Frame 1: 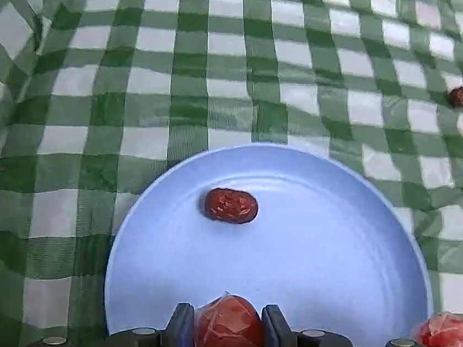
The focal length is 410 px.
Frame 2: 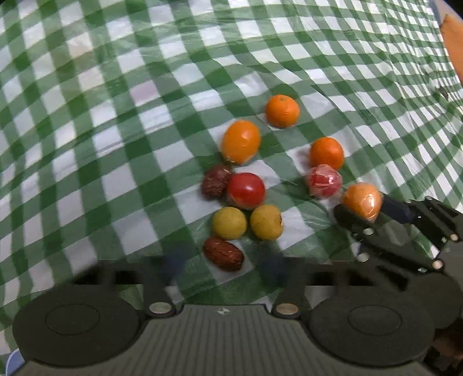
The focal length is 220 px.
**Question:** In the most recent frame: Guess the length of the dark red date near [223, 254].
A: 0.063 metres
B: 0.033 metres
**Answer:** B

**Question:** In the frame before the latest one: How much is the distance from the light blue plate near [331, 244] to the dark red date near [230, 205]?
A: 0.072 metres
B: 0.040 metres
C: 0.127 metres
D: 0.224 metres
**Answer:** A

